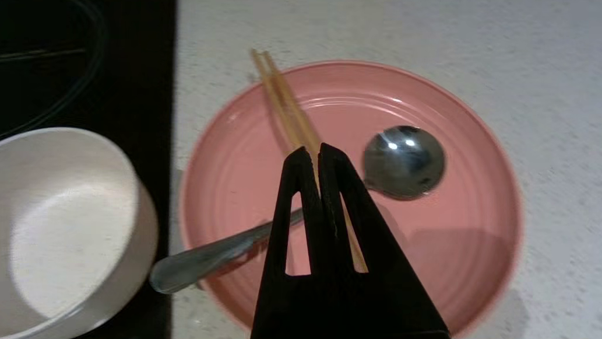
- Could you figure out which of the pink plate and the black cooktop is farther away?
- the black cooktop
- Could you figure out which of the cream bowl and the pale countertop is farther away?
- the pale countertop
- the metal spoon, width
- 5.2 cm
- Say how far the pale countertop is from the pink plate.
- 20.8 cm
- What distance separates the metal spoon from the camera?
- 24.3 cm
